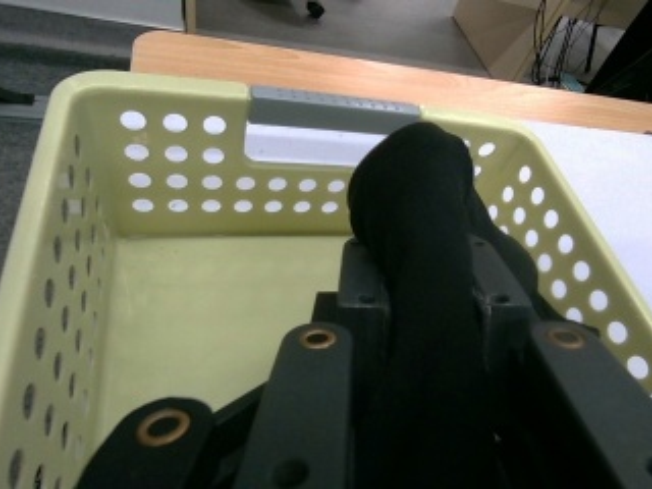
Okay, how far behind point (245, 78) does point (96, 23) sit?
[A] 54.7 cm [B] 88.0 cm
B
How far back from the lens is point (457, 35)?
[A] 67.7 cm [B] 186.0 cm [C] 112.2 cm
B
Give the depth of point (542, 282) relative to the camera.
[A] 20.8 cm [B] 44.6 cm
A
